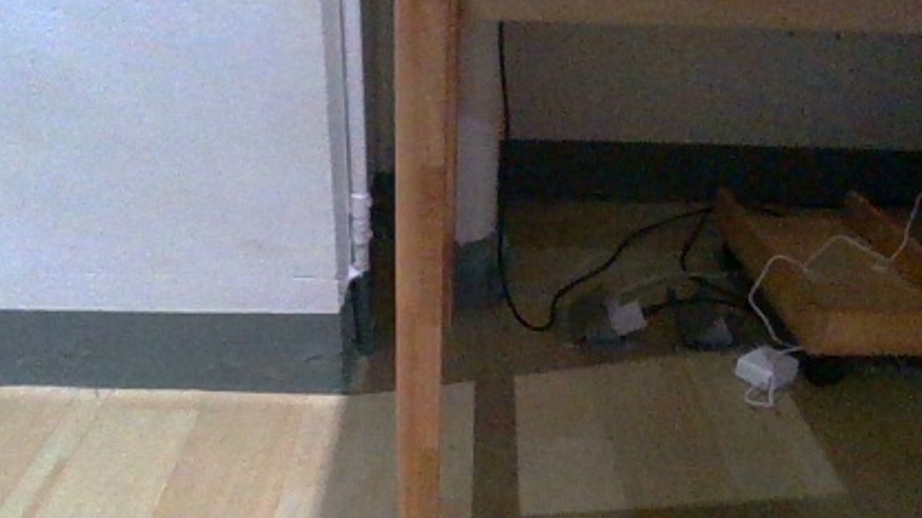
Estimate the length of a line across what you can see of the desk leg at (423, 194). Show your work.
True size ≈ 4.2 cm
Opposite edges: (396, 194), (452, 194)
Size in the image = 452 - 396 = 56 px
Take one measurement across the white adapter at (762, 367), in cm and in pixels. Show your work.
True size ≈ 7.3 cm
Opposite edges: (738, 358), (794, 379)
Size in the image = √((794 - 738)² + (379 - 358)²) = 60 px
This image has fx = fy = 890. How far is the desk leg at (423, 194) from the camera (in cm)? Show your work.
Distance from the camera = focal length · true size / size in the image = 890 · 4.2 / 56 = 66.8 cm
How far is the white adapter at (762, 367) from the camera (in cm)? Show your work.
Distance from the camera = focal length · true size / size in the image = 890 · 7.3 / 60 = 108.3 cm
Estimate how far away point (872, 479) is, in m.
0.951
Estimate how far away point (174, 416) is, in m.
1.032
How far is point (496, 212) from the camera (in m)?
1.248
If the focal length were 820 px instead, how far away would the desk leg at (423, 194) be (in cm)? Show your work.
Distance from the camera = focal length · true size / size in the image = 820 · 4.2 / 56 = 61.5 cm
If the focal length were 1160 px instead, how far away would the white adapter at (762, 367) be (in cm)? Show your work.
Distance from the camera = focal length · true size / size in the image = 1160 · 7.3 / 60 = 141.1 cm
